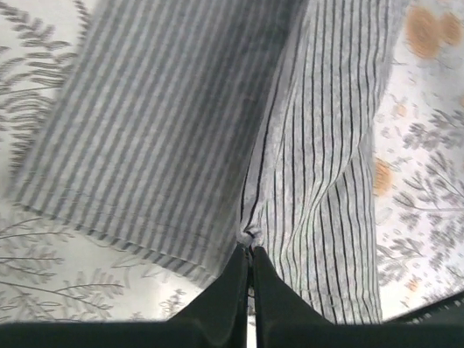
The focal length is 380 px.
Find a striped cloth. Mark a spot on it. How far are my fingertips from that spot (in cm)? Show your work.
Where the fingertips would meet: pixel (252, 255), depth ≈ 14.9 cm
Striped cloth: pixel (200, 153), depth ≈ 22.7 cm
Forward = object depth - fingertip depth = 22.7 - 14.9 = 7.8 cm
Right of the fingertips ≈ -3.3 cm
Down from the fingertips ≈ -5.2 cm
Distance = √(forward² + right² + down²) = √(7.8² + (-3.3)² + (-5.2)²) = 9.9 cm
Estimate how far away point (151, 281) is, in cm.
21.4
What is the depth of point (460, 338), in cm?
3.4
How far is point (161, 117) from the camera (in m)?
0.217
